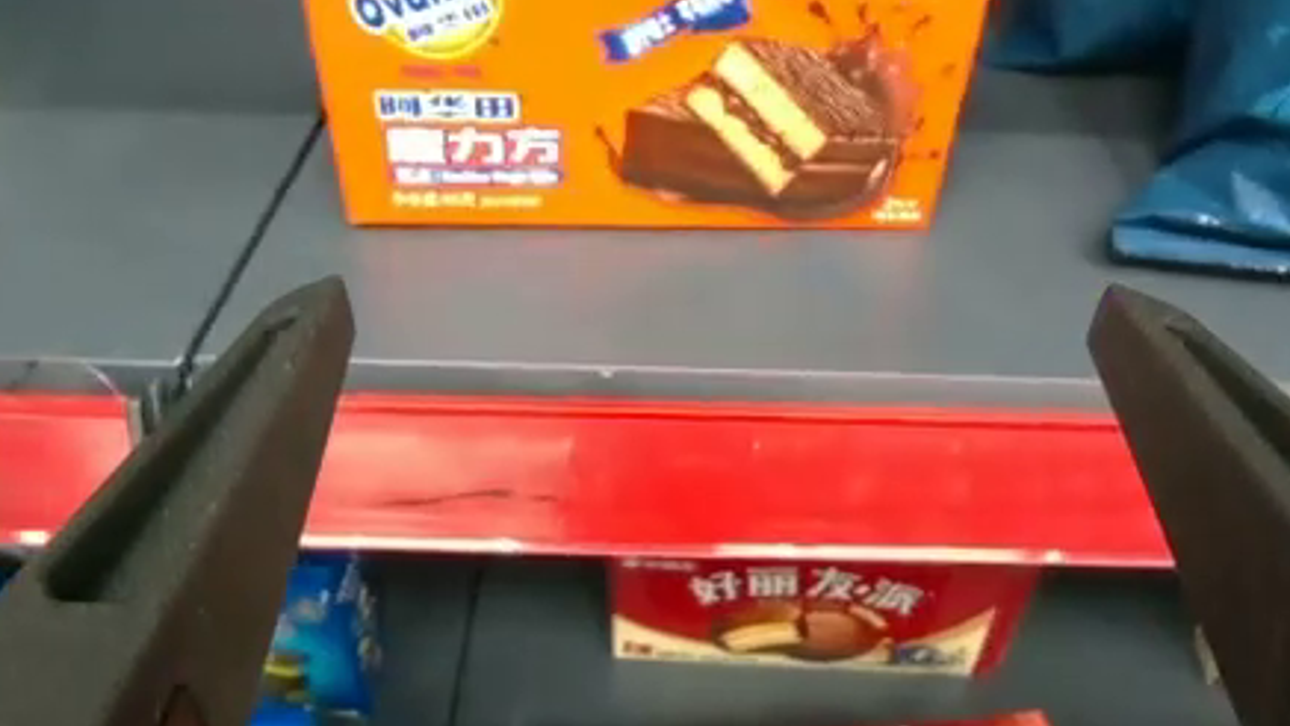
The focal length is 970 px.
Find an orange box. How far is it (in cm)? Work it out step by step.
Pixel: (647, 19)
Opposite edges: (309, 22), (979, 32)
Span in the image = √((979 − 309)² + (32 − 22)²) = 670 px
Real span ≈ 18.0 cm
Depth = focal length × real span ÷ span in the image = 970 × 18.0 ÷ 670 = 26.1 cm
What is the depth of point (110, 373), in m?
0.24
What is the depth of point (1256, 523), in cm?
8.9
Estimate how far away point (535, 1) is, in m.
0.25
